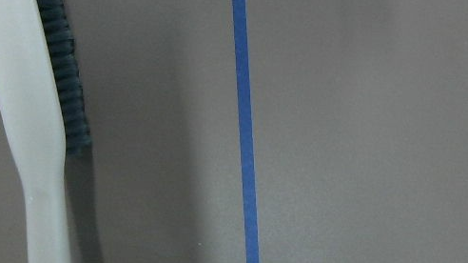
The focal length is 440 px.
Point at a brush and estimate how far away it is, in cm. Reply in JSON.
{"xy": [28, 35], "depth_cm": 29.2}
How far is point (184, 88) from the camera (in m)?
0.340
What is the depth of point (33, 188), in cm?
28.6
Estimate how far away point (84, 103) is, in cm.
34.1
